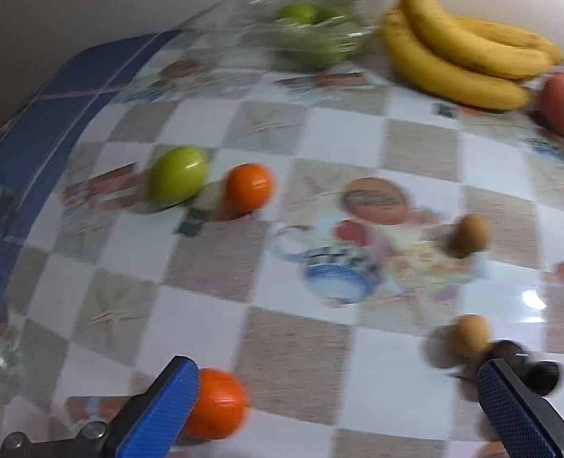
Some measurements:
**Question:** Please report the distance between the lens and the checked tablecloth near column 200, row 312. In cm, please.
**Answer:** 20.8 centimeters

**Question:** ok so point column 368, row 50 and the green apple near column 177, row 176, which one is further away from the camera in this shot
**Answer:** Point column 368, row 50

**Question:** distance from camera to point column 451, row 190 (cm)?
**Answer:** 22.9 centimeters

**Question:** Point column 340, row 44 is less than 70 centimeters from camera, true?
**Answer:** Yes

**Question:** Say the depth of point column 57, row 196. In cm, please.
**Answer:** 28.8 centimeters

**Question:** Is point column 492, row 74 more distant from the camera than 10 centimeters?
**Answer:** Yes

